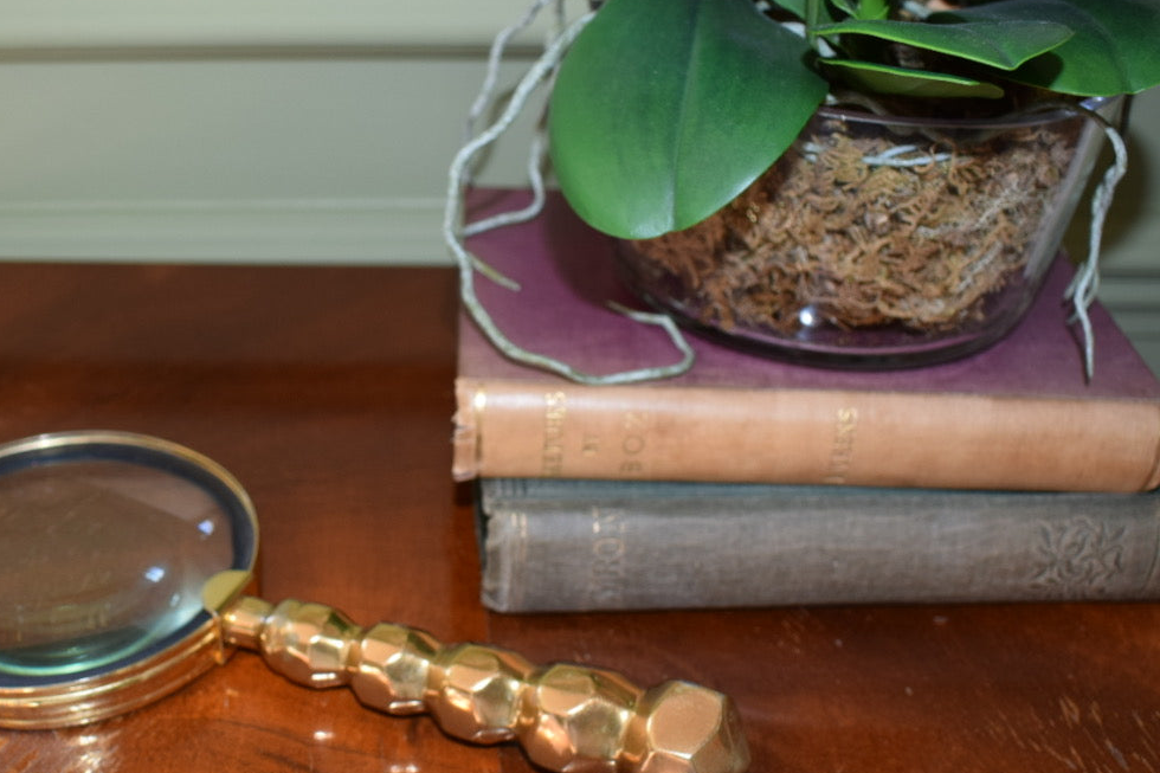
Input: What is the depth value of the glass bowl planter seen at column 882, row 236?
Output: 45.4 cm from the camera.
